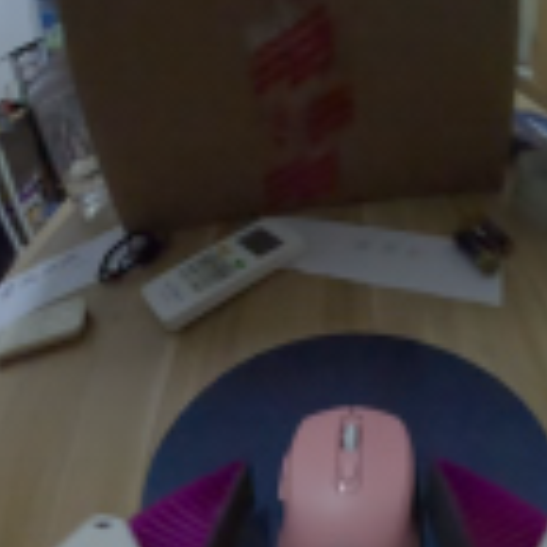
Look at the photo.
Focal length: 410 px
Using depth, how far is the spot at pixel x=426, y=351 from the spot at pixel x=266, y=2? I need it in millimetres. Number only.
291
Compute the norm of the vector from the spot at pixel x=44, y=172 to the spot at pixel x=341, y=181. I need it in millimetres. Number only.
2656
Report the depth value at the spot at pixel x=426, y=351. I need it in millimetres. Number only.
245
So which is further, the spot at pixel x=341, y=181 or the spot at pixel x=40, y=469?
spot at pixel x=341, y=181
Find the depth of the spot at pixel x=261, y=516. I need it in millimetres. Number only.
182
